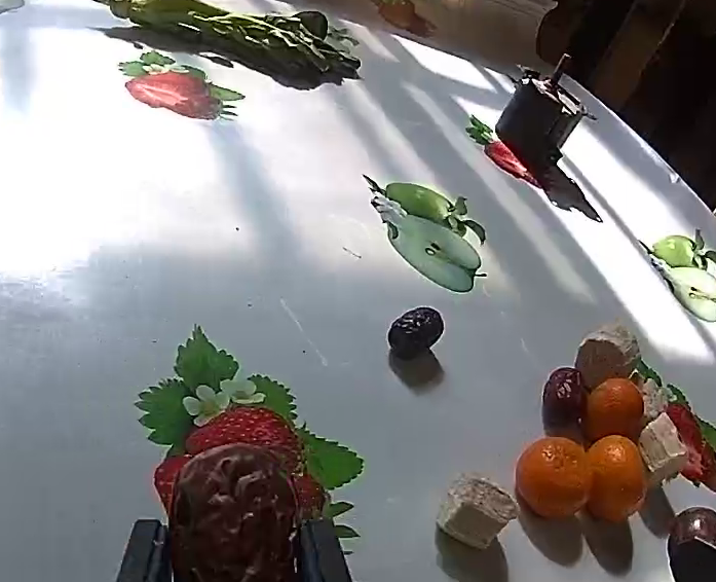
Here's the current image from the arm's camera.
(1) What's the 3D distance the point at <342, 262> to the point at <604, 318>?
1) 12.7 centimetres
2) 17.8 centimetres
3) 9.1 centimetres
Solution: 2
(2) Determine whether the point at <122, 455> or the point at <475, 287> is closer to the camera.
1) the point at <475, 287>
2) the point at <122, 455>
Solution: 2
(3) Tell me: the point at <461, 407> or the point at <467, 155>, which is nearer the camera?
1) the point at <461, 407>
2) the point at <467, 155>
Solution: 1
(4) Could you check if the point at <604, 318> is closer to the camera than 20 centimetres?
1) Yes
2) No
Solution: 2
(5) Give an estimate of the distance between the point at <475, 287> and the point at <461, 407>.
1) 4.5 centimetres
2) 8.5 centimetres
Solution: 2
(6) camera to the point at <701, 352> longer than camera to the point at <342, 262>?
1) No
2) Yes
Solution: 2
